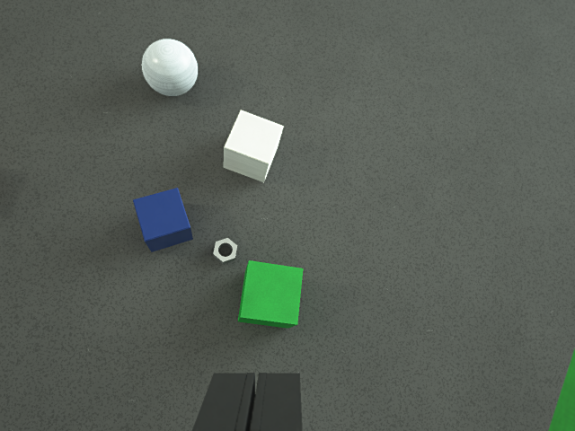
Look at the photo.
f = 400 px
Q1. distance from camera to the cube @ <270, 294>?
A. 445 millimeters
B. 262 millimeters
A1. B

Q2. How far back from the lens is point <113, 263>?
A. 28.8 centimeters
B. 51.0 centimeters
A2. A

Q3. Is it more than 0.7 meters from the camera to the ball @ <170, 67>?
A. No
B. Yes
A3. A

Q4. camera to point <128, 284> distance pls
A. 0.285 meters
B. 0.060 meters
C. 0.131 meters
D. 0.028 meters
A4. A

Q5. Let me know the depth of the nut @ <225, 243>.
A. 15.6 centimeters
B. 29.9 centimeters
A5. B

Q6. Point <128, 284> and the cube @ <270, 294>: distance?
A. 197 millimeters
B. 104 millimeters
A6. B

